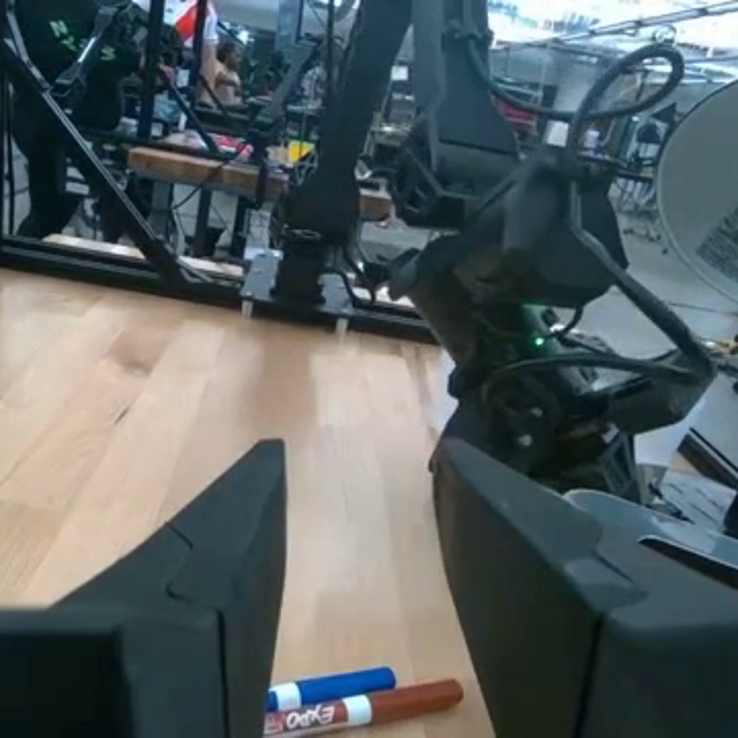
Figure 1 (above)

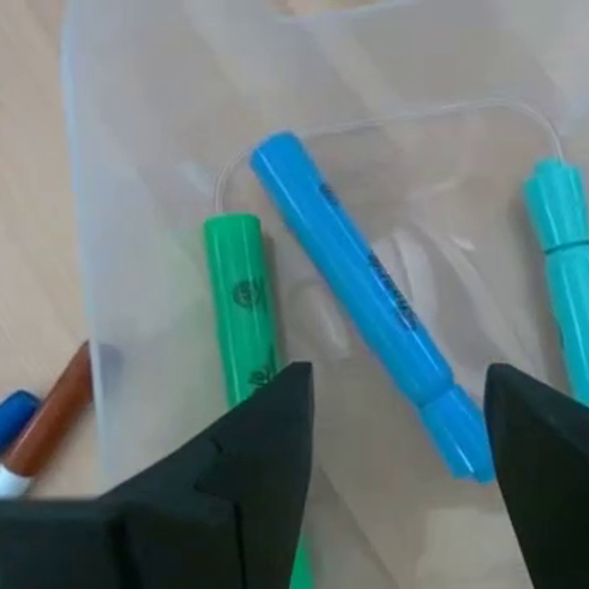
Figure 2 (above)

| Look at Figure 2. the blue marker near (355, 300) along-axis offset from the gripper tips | 5.5 cm |
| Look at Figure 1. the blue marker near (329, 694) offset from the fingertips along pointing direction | 12.4 cm |
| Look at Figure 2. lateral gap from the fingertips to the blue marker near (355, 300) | left: 0.8 cm |
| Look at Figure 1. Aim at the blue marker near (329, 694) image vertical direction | down |
